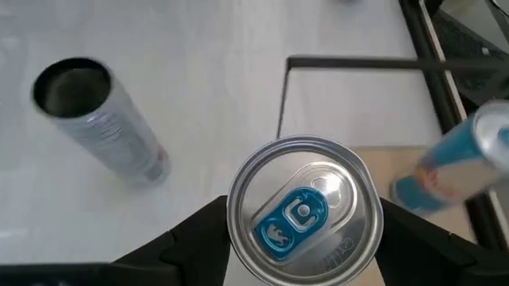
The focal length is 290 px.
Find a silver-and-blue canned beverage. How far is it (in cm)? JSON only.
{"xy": [493, 150], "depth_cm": 18.4}
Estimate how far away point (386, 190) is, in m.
0.308
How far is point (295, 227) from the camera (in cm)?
8.8
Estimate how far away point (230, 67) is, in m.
0.426
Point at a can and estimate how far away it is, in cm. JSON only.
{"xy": [304, 210], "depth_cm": 8.9}
